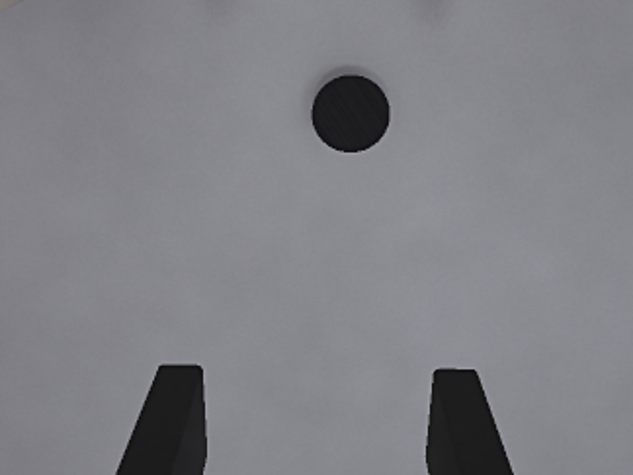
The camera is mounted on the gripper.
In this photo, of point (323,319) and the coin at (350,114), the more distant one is point (323,319).
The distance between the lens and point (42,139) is 0.164 meters.
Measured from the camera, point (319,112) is 0.156 meters away.
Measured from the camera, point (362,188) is 0.167 meters away.
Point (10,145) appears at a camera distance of 0.165 meters.
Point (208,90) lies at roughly 0.157 meters from the camera.
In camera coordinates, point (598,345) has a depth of 0.185 meters.
